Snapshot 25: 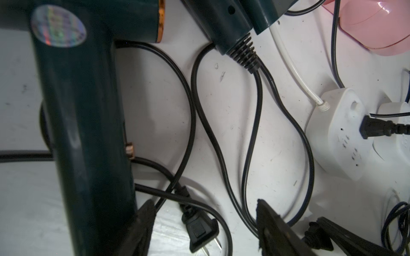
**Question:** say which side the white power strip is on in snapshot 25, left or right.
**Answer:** right

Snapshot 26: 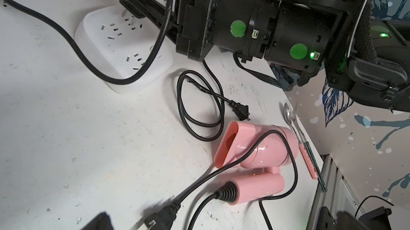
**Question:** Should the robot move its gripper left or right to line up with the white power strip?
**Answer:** left

